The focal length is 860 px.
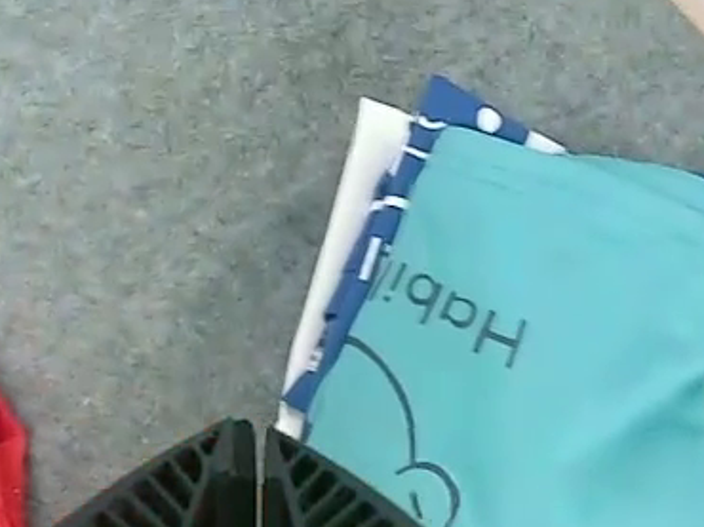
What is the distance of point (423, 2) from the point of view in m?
0.417

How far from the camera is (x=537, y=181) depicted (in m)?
0.332

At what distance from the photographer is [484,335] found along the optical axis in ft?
1.043

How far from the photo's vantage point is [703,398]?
0.314 meters

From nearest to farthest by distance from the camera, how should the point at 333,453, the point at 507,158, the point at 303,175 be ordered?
the point at 333,453
the point at 507,158
the point at 303,175

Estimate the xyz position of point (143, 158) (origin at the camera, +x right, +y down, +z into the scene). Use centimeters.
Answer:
(-9.1, -4.6, 37.5)

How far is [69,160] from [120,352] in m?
0.090

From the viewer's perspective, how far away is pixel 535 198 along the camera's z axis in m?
0.330

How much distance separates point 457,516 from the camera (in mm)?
291

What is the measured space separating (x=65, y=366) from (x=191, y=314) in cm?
5.4

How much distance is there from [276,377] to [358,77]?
0.478 feet

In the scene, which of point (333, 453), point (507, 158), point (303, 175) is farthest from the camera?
point (303, 175)

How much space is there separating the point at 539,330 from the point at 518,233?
0.038 metres

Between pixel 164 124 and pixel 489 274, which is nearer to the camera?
pixel 489 274

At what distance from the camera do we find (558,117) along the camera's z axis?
407 millimetres

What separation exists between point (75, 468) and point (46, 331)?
0.188ft

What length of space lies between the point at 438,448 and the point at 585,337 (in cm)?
6.8

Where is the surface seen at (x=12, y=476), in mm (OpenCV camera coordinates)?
(-124, 78, 306)

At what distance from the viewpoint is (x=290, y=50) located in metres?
0.400

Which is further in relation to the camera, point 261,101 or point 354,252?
point 261,101

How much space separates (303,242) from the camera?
0.370 m

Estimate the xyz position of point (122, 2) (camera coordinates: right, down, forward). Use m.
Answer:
(-0.106, -0.120, 0.398)

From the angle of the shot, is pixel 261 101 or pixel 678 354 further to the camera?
pixel 261 101
